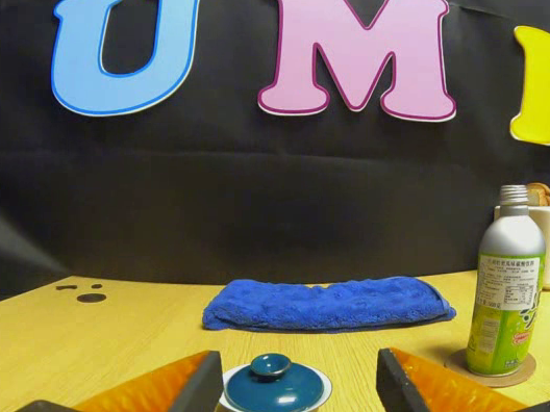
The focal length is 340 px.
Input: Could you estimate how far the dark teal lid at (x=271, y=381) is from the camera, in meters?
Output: around 0.192 m
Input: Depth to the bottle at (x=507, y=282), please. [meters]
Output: around 0.220 m
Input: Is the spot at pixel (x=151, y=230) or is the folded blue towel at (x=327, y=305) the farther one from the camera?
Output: the spot at pixel (x=151, y=230)
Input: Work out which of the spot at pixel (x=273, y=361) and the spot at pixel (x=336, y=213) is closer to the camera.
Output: the spot at pixel (x=273, y=361)
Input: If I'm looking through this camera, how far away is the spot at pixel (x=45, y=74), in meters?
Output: around 0.525 m
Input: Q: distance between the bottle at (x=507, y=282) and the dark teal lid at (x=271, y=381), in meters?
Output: around 0.202 m
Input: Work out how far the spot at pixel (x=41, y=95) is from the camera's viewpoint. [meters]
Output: around 0.534 m
